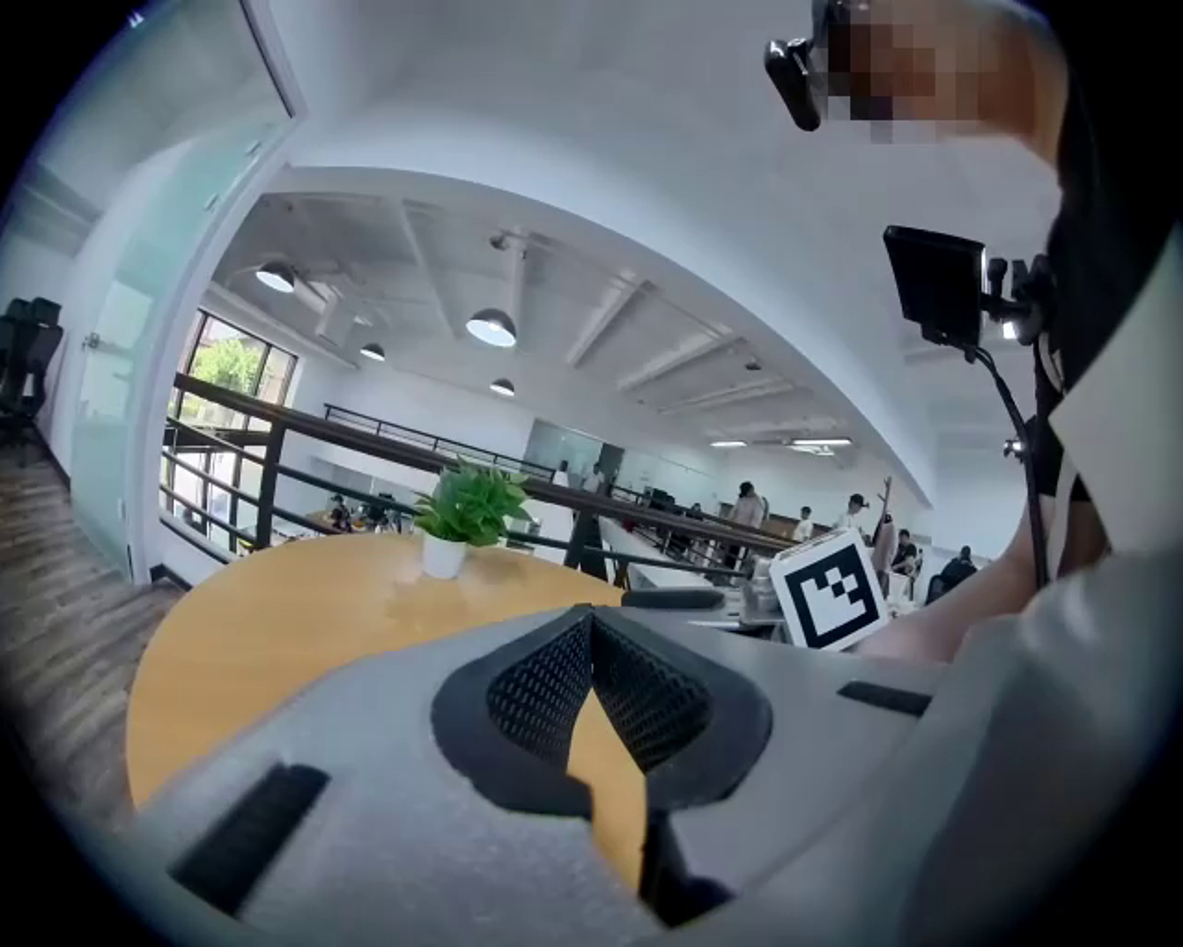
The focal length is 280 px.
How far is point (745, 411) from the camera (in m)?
5.77
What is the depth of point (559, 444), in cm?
687.9
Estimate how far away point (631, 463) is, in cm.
678.7
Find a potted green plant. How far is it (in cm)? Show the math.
Pixel: (464, 520)
Opposite edges: (439, 482), (491, 545)
Size in pixels = sqrt((491 - 439)^2 + (545 - 482)^2) = 82 px
Physical size ≈ 17.8 cm
Distance from the camera = focal length * physical size / size in pixels = 280 * 17.8 / 82 = 60.8 cm
